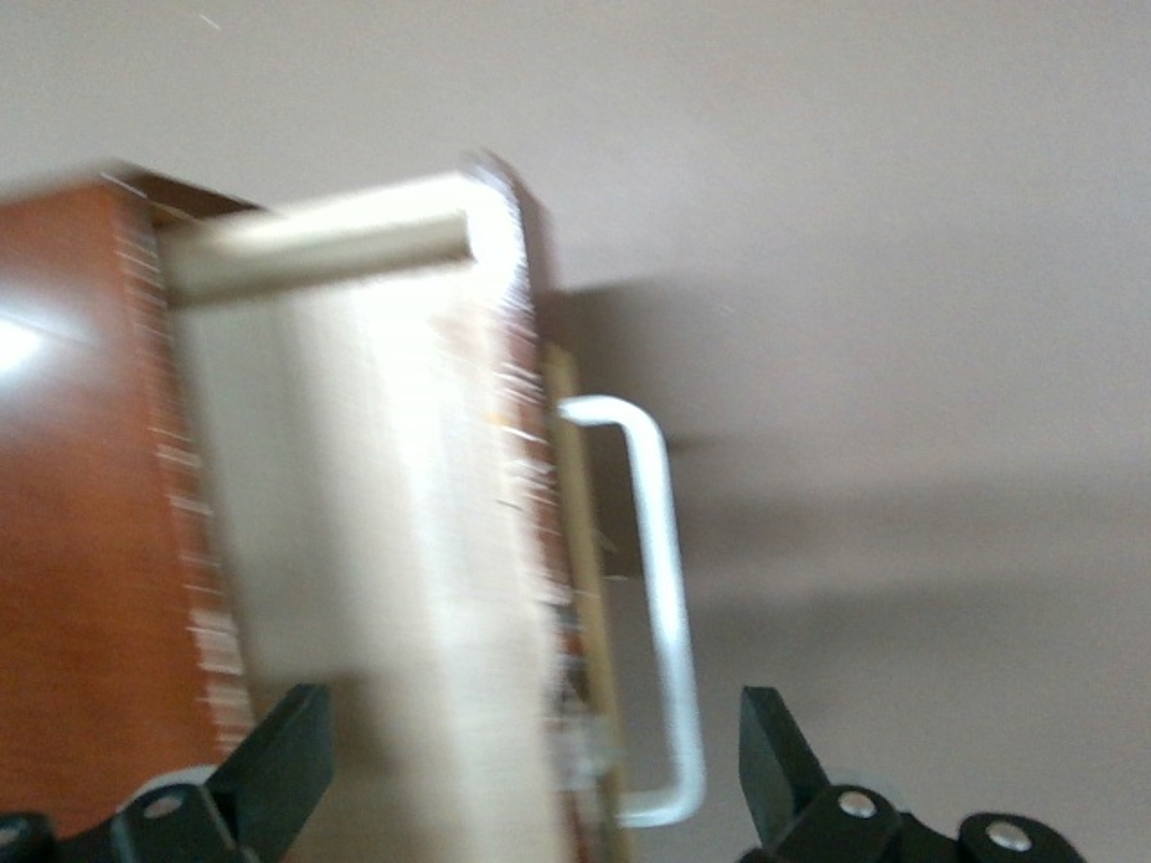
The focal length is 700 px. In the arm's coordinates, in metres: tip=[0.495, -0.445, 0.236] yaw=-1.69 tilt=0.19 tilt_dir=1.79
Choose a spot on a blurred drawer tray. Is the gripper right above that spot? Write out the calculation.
Blurred drawer tray: pixel (358, 538)
Going straight down, the gripper lands at: (594, 581)
Error right in the image ≈ -0.111 m
Error up in the image ≈ 0.000 m
Image right, in the arm's axes = (cos(yaw), sin(yaw)) = (cos(-1.69), sin(-1.69)) = (-0.119, -0.993)
Image up, in the arm's axes = (-sin(yaw), cos(yaw)) = (0.993, -0.119)
Move = error right × image right + error up × image up = -0.111 × (-0.119, -0.993) + 0.000 × (0.993, -0.119) = (0.013, 0.110) m
Target = tip + move = (0.495, -0.445) + (0.013, 0.110) = (0.508, -0.335) m
Length of the move = √(0.013² + 0.110²) = 0.111 m
Lined up (within 0.02 m)? 0.111 ≥ 0.02, so no
